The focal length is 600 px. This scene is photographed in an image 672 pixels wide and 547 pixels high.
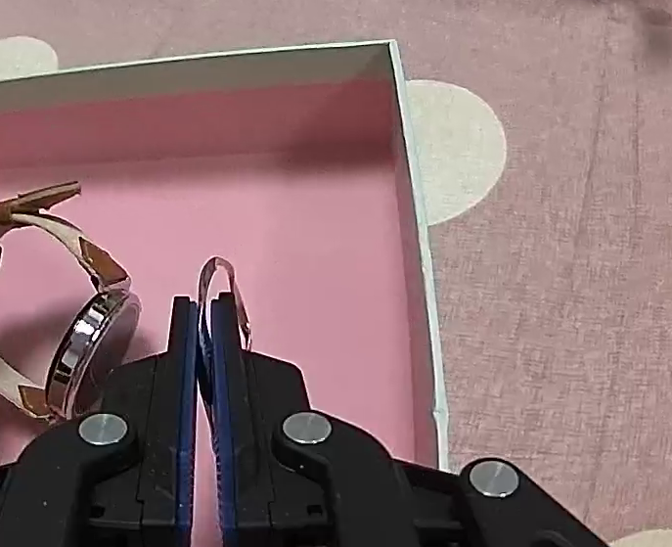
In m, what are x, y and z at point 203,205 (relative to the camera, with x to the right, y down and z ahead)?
(-0.047, -0.024, 0.209)

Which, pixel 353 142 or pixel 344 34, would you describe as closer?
pixel 353 142

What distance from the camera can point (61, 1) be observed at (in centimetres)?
27.3

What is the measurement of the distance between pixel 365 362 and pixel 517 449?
5.3cm

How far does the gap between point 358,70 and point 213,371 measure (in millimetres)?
120

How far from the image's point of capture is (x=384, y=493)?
0.075 m

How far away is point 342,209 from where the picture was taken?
0.675ft

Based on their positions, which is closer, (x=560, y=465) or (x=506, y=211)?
(x=560, y=465)

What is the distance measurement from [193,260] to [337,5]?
0.143 metres

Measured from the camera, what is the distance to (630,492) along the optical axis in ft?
0.490

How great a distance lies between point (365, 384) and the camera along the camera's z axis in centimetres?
17.4

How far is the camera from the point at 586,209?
19.7cm

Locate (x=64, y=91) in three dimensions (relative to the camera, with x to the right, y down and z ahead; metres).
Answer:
(-0.094, -0.062, 0.187)

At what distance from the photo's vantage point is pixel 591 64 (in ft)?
0.758

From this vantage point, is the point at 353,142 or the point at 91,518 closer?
the point at 91,518

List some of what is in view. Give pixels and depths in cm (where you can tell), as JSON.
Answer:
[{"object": "pink cloth", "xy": [649, 233], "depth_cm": 19.0}, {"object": "watch", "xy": [101, 331], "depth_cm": 14.2}, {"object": "thin metal bangle", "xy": [223, 282]}]

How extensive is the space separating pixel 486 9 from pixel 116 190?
0.596 ft

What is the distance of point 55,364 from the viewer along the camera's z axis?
0.138m
